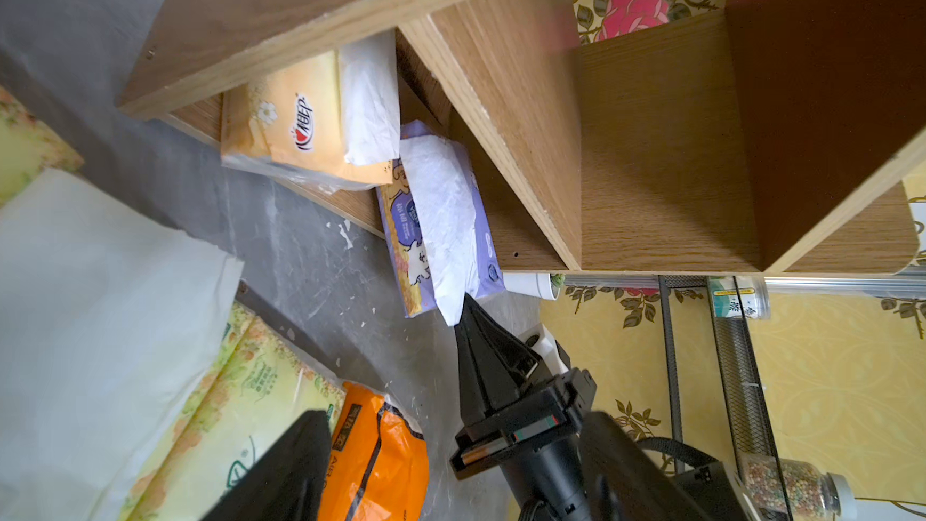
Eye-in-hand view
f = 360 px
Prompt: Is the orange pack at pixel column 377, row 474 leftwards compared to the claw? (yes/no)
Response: yes

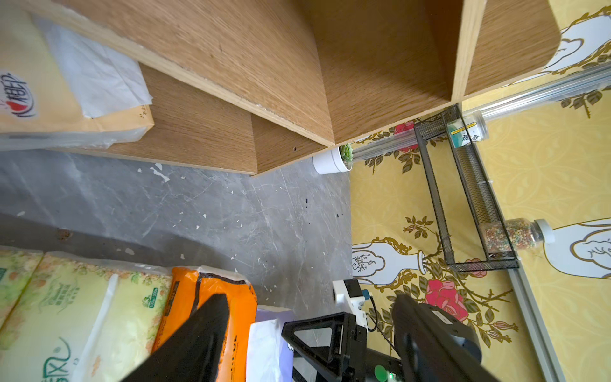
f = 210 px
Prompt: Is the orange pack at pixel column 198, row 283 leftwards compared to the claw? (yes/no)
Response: yes

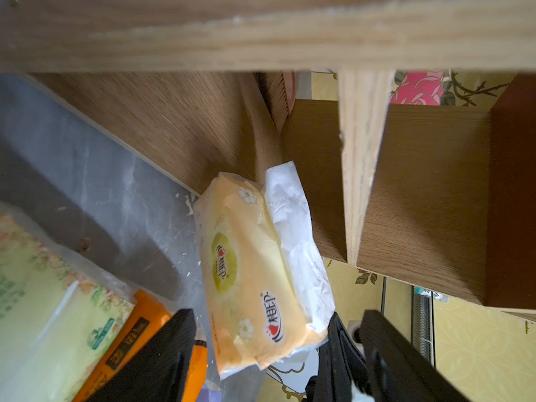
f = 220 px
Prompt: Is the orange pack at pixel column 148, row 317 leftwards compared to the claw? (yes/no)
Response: yes

